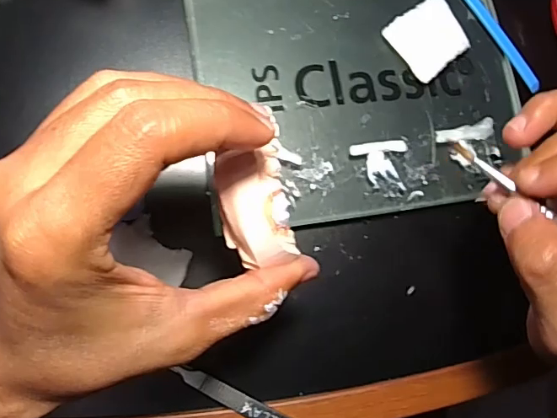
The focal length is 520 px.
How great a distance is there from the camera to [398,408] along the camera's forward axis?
0.901 ft

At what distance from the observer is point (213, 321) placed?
17.9 cm

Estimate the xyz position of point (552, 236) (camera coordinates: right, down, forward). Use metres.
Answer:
(0.099, 0.011, 0.167)

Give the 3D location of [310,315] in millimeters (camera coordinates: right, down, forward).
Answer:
(18, 58, 278)

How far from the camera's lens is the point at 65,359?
153 mm

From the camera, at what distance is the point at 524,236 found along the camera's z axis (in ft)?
0.574

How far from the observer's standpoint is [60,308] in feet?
0.454

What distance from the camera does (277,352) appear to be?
0.276 metres

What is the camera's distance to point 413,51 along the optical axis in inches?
11.24

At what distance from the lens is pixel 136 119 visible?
0.420 feet

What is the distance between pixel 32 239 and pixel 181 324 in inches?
2.51

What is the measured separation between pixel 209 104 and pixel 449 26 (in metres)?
0.207

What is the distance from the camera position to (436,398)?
27.7 cm

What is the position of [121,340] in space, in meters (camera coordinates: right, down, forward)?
(-0.050, 0.043, 0.158)
